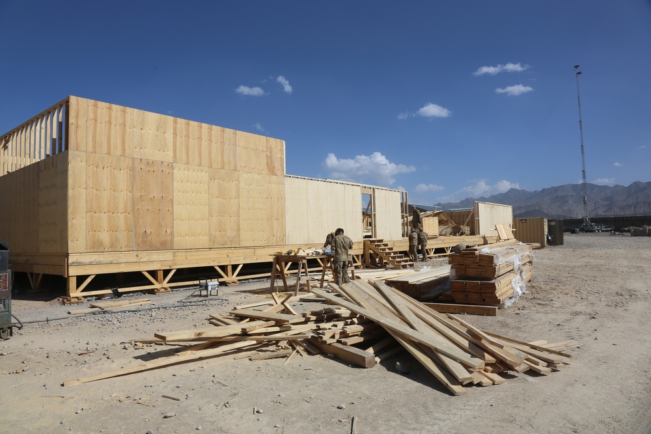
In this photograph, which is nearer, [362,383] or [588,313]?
[362,383]

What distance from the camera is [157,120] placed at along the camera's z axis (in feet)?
43.3

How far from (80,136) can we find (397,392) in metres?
11.3

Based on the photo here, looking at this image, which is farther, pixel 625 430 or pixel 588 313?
pixel 588 313

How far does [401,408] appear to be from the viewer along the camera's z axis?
14.1ft

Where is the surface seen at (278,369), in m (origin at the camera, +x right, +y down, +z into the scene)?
(-0.65, 2.10, 5.55)

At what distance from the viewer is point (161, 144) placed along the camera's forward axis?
13281 millimetres

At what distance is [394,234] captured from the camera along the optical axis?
2220 centimetres

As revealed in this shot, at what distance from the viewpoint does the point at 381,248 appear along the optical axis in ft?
64.3

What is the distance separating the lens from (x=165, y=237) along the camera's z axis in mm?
13141

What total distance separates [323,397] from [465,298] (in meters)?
6.05

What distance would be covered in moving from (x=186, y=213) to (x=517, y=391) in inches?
456

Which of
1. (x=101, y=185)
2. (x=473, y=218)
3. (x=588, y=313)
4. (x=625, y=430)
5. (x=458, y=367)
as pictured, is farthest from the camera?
(x=473, y=218)

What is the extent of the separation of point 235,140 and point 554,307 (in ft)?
38.2

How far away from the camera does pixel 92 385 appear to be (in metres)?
4.87

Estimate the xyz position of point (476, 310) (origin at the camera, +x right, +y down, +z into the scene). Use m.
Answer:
(3.40, 2.11, 9.06)

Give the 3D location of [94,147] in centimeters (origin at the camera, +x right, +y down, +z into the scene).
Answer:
(-677, -204, 1180)

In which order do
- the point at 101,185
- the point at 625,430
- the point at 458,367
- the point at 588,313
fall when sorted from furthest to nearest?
1. the point at 101,185
2. the point at 588,313
3. the point at 458,367
4. the point at 625,430

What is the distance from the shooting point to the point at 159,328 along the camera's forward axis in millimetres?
7859

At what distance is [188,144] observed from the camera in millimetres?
13914

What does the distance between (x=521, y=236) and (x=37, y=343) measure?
33.0 meters

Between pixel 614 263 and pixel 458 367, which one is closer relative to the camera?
pixel 458 367

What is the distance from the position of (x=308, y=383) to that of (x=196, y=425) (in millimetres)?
1568
